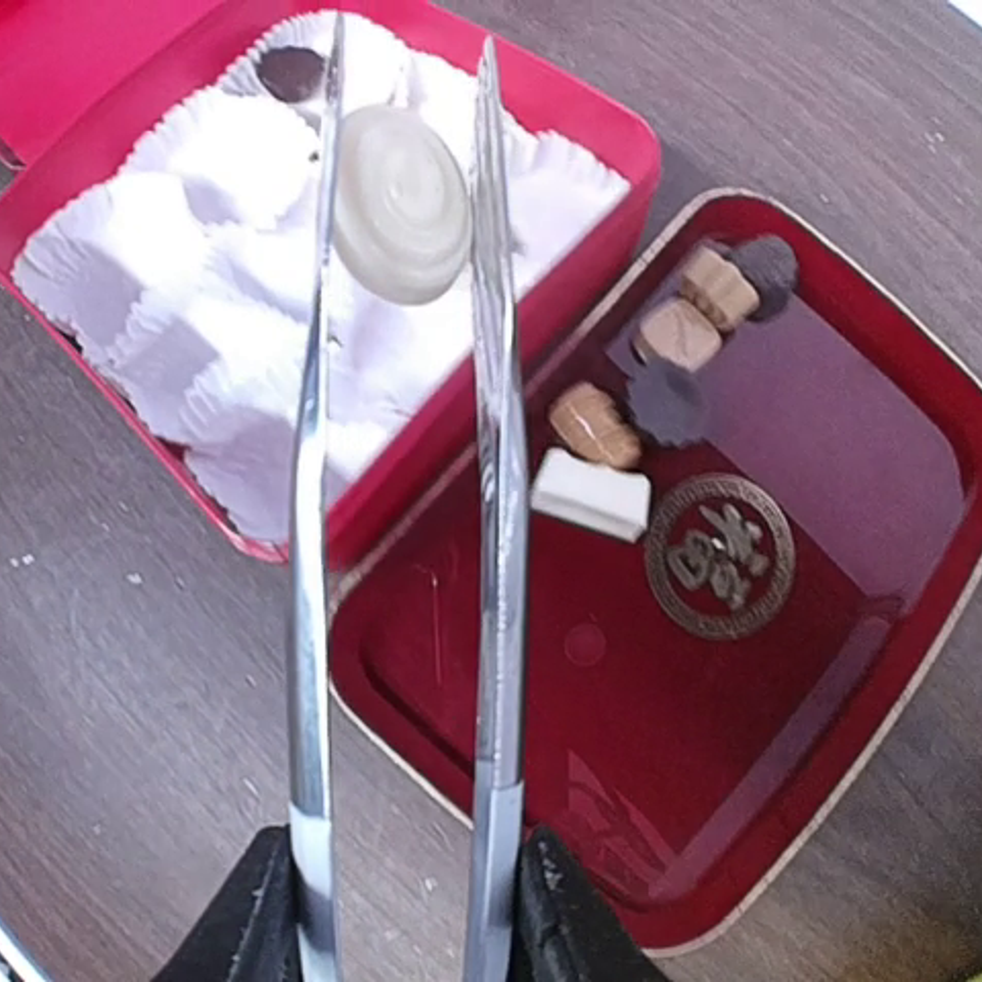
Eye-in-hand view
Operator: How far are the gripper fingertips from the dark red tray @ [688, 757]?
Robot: approximately 15.0 cm
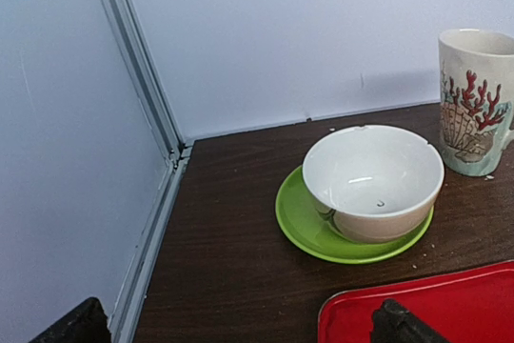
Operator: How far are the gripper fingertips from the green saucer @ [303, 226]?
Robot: approximately 20.0 cm
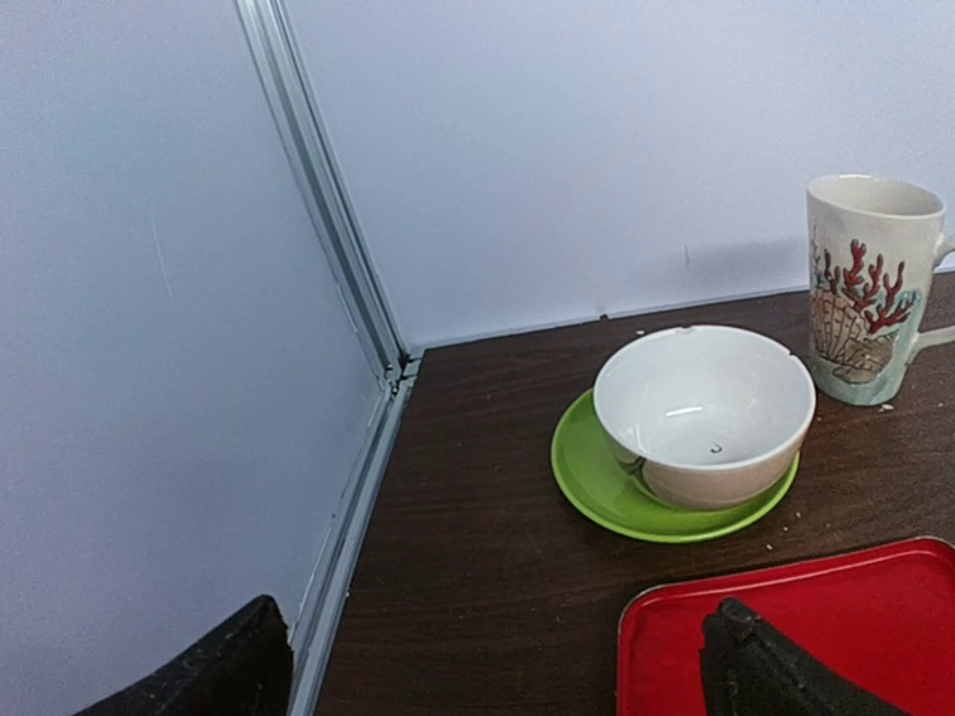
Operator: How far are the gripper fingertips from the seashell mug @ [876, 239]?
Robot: approximately 27.4 cm
